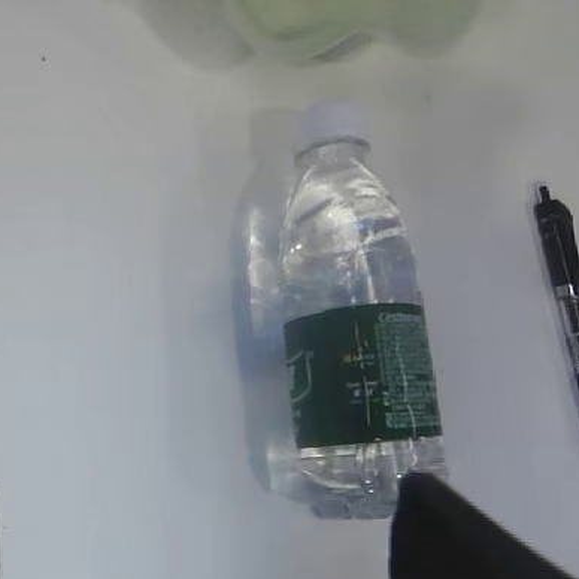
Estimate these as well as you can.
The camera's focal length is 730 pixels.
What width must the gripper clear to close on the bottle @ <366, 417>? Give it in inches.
I'd put it at 2.2 inches.

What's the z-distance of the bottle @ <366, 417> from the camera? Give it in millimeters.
282 millimeters or so.

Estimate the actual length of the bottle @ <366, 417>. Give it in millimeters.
around 176 millimeters

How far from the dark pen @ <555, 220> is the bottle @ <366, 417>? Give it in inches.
About 6.3 inches.

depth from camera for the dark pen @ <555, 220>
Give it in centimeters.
Looks like 35.9 centimeters.

